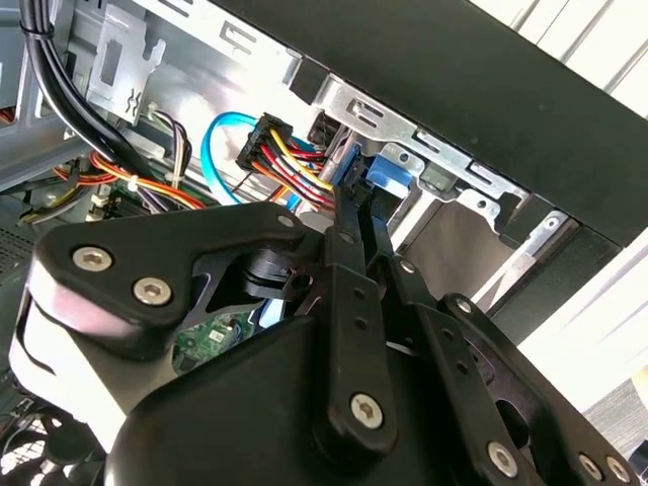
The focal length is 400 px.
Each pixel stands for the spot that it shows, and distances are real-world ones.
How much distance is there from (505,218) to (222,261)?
0.357ft

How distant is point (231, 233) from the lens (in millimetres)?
98

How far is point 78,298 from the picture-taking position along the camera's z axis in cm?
6.6

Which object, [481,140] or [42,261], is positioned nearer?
[42,261]

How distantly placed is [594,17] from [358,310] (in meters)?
0.293

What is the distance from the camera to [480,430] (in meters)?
0.069

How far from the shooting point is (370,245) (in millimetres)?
138

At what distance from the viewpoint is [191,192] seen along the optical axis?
0.336 m

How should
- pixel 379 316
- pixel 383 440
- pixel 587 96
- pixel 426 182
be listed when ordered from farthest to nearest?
pixel 426 182 > pixel 587 96 > pixel 379 316 > pixel 383 440

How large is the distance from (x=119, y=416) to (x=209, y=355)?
37.0cm

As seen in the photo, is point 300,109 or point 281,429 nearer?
point 281,429

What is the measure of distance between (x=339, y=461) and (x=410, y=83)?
0.106 m

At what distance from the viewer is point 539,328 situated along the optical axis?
0.161 meters

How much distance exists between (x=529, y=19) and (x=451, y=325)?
0.258 meters

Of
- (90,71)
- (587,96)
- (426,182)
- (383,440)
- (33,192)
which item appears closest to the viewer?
(383,440)

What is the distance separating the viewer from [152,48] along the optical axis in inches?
9.24

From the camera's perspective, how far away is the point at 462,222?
10.24 inches

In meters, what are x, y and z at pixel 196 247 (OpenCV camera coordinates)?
(-0.028, 0.002, 0.088)

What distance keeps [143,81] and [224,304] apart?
0.195 m

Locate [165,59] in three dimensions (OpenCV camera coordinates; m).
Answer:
(-0.116, -0.134, 0.293)

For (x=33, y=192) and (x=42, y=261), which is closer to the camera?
(x=42, y=261)

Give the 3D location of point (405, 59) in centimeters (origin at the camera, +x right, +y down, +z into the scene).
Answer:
(2.5, -5.5, 12.0)

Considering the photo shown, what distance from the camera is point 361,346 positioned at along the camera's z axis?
7.8 cm
